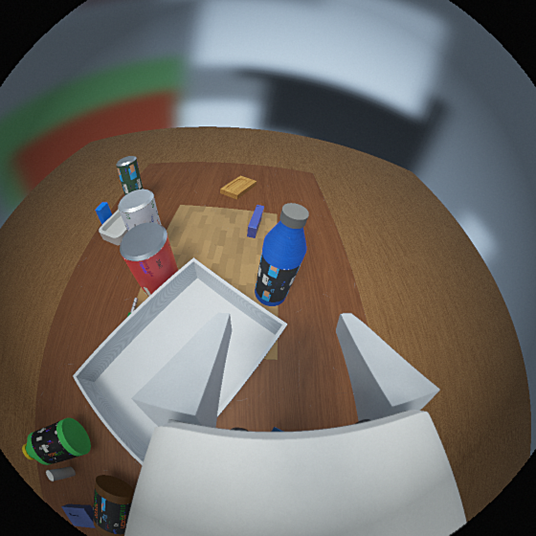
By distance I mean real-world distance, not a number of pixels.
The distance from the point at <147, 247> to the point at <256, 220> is 9.3 in.
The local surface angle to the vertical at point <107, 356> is 0°.
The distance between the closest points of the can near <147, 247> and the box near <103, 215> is 8.5 in.
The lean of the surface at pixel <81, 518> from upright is 88°.
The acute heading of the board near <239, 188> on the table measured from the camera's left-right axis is 63°.
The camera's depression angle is 52°.
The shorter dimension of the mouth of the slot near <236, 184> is 1.1 in.
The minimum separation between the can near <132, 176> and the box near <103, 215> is 2.1 in.
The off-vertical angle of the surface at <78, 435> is 0°.
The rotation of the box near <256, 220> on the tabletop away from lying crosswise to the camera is 79°.
